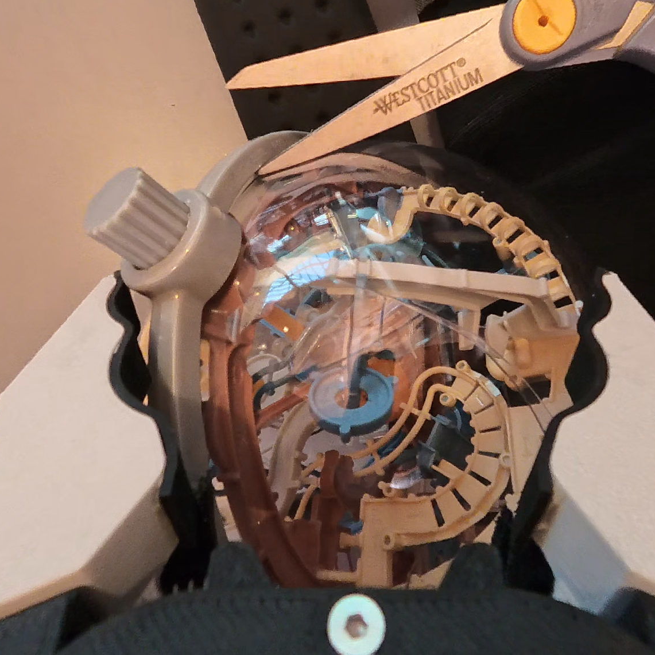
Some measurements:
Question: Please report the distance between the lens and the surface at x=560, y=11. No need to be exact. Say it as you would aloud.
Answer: thirteen centimetres

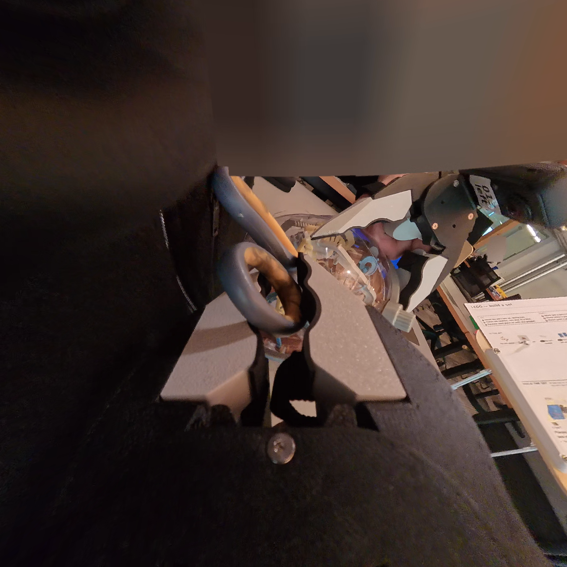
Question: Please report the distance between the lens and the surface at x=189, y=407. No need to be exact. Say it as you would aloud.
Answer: six centimetres

